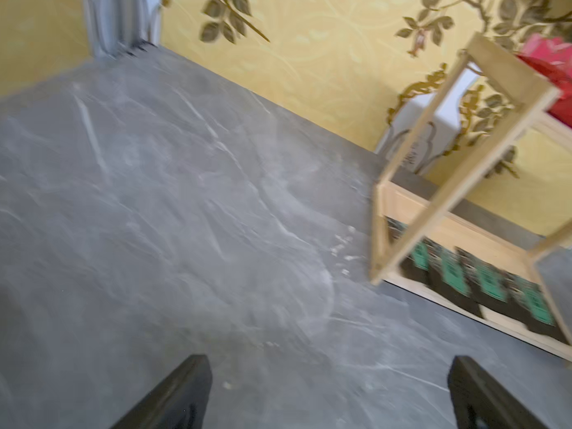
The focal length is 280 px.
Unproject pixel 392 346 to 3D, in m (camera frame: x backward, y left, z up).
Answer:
(-0.264, -0.109, -0.125)

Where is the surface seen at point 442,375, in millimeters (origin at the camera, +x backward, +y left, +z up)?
(-260, -161, -154)

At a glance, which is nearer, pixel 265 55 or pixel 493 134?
pixel 493 134

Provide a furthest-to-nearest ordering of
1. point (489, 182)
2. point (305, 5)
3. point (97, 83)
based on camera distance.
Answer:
point (489, 182) → point (305, 5) → point (97, 83)

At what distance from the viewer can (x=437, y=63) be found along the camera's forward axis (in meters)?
0.429

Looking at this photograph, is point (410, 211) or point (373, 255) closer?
point (373, 255)

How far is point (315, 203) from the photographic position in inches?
14.51

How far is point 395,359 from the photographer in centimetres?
25.7

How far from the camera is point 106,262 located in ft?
0.796

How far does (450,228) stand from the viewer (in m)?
0.399

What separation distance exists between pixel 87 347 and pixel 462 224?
0.477 m

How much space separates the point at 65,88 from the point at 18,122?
0.248 feet

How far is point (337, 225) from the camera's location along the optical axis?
1.158 ft

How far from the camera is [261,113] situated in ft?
1.547

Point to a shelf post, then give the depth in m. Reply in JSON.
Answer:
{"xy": [448, 193], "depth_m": 0.221}

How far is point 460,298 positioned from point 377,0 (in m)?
0.412

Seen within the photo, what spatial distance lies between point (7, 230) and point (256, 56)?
1.300 feet

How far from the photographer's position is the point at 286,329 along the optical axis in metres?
0.247
